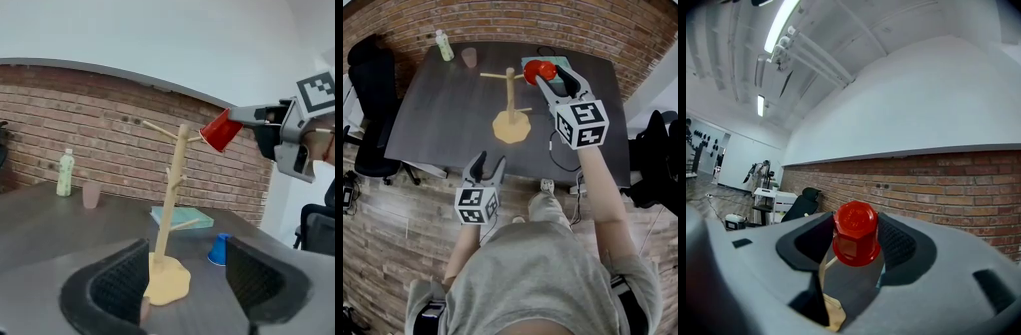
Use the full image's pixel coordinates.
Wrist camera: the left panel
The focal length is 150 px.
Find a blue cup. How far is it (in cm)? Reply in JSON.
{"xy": [219, 249], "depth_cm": 39.5}
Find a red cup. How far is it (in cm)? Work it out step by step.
Pixel: (219, 129)
Opposite edges: (213, 121), (229, 141)
Span in the image = √((229 − 213)² + (141 − 121)²) = 26 px
True span ≈ 5.0 cm
Depth = focal length × true span / span in the image = 150 × 5.0 / 26 = 28.8 cm
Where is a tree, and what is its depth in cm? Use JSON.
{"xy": [169, 207], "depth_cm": 28.9}
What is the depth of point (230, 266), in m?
0.10
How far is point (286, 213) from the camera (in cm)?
93.6
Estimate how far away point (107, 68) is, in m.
0.67
